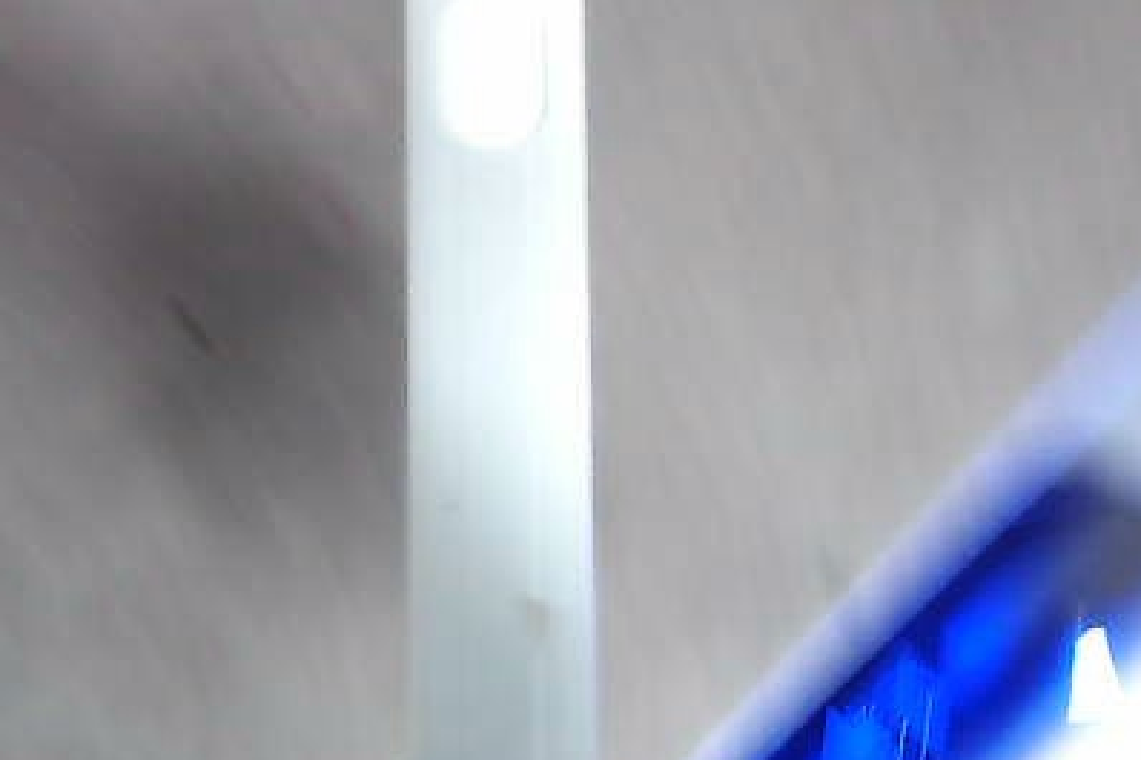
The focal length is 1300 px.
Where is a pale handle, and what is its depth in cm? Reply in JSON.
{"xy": [497, 454], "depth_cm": 11.4}
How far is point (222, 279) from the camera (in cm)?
30.1
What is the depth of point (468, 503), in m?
0.114
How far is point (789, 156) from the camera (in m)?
0.301
